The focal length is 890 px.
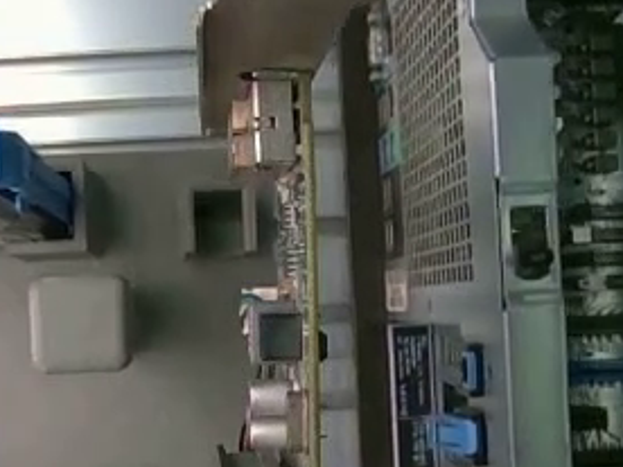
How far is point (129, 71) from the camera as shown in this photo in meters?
0.407

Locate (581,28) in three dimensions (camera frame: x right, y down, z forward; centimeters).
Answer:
(11.6, -8.8, 41.1)

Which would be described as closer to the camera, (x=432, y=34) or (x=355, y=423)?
(x=432, y=34)

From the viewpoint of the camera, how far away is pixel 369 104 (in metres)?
0.400

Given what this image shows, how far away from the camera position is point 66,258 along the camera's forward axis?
375 mm

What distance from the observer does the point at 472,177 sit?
0.266 meters

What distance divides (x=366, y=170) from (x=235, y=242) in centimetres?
6.5

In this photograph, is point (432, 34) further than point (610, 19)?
No

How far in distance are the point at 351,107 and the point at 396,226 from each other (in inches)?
2.40

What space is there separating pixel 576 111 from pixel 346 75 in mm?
102

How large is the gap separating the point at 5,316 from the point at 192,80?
0.448 ft

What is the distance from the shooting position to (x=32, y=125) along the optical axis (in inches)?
15.75

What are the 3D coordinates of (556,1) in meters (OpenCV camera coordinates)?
(0.105, -0.100, 0.410)

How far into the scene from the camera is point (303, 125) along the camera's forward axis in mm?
149

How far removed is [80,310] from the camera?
25.3cm

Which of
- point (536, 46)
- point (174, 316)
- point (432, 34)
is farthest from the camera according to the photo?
point (174, 316)

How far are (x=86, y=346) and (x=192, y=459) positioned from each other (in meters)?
0.153

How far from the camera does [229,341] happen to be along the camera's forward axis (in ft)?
1.300

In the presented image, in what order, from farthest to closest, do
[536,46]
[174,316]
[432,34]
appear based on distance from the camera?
[174,316]
[432,34]
[536,46]

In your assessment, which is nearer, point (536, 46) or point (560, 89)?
point (536, 46)

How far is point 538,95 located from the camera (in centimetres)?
24.9

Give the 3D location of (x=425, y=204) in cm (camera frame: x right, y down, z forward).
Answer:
(4.0, -1.0, 32.3)

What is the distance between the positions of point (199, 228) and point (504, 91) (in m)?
0.170
